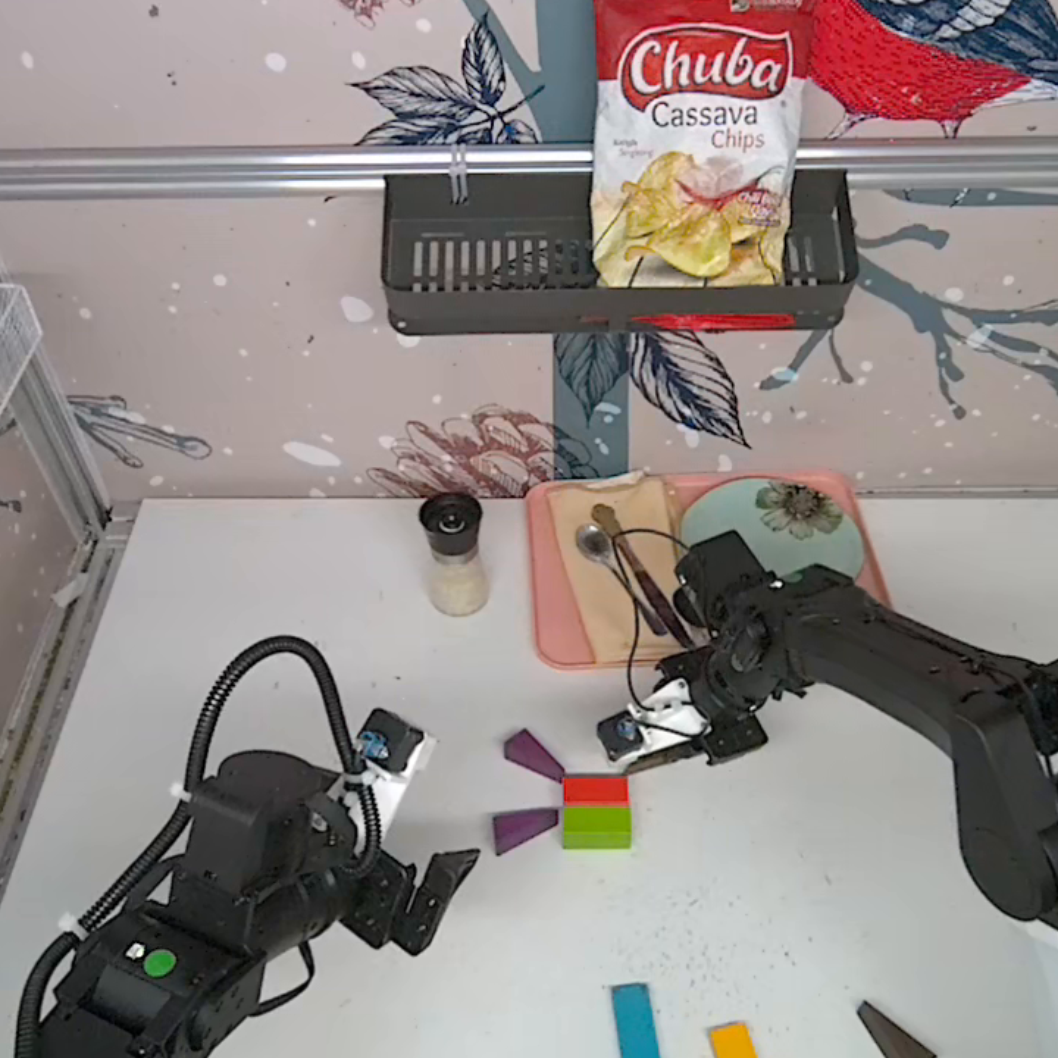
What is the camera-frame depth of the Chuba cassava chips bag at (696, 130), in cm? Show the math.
Edges: (591, 130), (800, 130)
True size ~ 16.9 cm
Size in pixels = 800 - 591 = 209 px
Focal length ~ 1070 px
Depth = focal length * true size / size in pixels = 1070 * 16.9 / 209 = 86.5 cm
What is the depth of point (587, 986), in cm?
87.6
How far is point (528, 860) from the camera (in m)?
0.957
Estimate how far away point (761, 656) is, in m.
0.789
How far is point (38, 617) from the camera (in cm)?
118.9
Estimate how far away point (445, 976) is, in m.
0.890
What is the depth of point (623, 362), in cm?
114.3
